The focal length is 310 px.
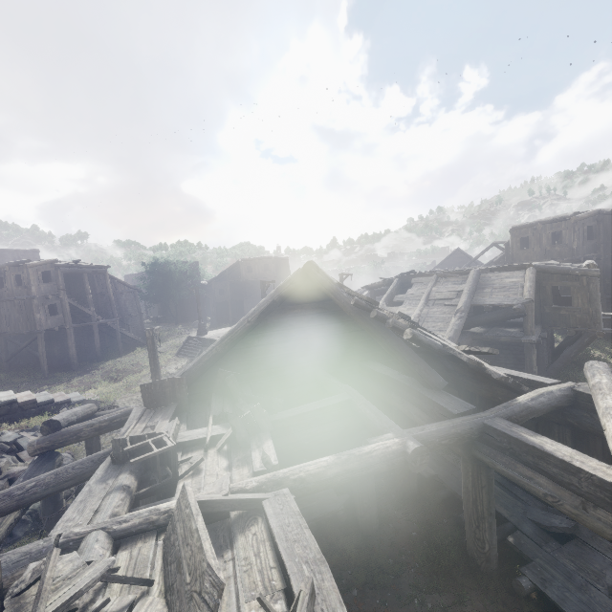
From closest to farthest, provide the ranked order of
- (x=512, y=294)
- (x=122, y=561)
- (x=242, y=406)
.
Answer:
(x=122, y=561)
(x=242, y=406)
(x=512, y=294)

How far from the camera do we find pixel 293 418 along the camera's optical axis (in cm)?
638

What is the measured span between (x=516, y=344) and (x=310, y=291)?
42.6 feet

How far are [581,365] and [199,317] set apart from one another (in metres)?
28.7

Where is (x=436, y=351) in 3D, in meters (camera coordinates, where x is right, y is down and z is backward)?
(2.52, 0.88, -5.91)

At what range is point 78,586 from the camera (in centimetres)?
252

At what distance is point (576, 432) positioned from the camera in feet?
20.9

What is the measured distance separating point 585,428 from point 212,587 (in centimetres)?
735

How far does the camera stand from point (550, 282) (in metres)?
14.7

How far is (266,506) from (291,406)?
5.28 meters

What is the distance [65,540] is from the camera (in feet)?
11.5

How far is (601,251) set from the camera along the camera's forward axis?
21.0 metres

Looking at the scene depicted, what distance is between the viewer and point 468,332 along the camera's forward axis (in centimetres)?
1550

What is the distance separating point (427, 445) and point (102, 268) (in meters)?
34.5

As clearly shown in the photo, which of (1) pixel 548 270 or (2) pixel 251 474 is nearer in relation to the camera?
(2) pixel 251 474

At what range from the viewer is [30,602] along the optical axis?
2.49 metres

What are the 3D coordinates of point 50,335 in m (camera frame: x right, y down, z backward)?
(-23.15, 2.64, -27.69)

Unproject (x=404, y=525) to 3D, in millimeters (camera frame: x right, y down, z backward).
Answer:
(2433, 5396, -7523)

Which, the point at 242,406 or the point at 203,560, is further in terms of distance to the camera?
the point at 242,406

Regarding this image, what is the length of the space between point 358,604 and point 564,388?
5.86 m

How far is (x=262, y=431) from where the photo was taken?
579 cm

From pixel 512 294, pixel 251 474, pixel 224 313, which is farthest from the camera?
pixel 224 313

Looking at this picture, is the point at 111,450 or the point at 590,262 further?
the point at 590,262
